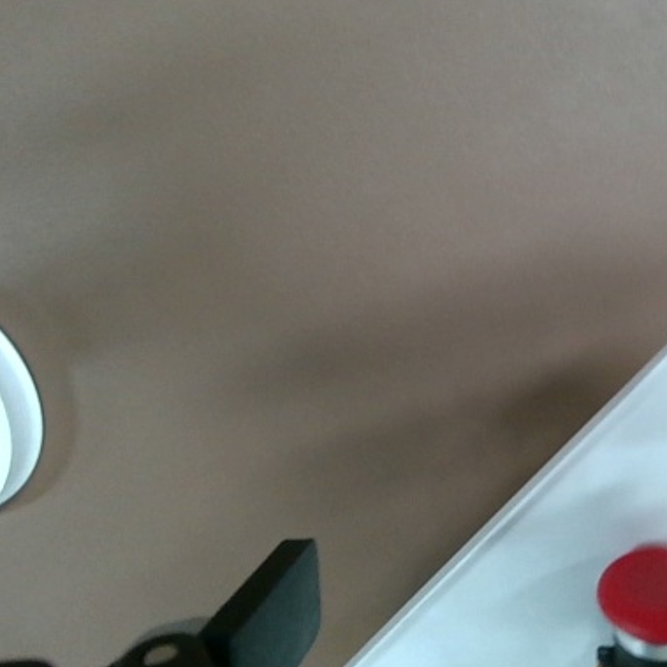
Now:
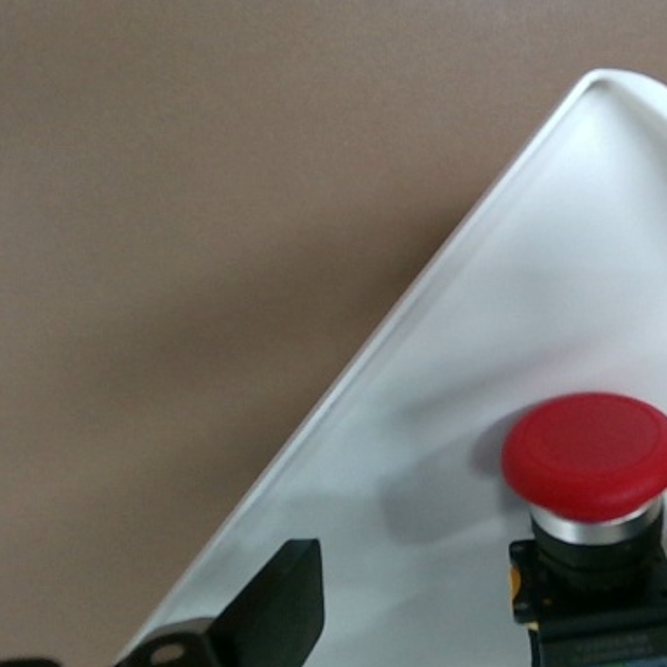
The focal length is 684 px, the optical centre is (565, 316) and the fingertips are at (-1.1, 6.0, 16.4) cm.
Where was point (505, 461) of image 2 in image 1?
[599, 591]
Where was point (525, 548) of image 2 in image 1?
[608, 652]
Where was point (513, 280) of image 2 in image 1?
[614, 469]
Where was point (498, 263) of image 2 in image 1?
[604, 458]
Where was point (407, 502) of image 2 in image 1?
[530, 606]
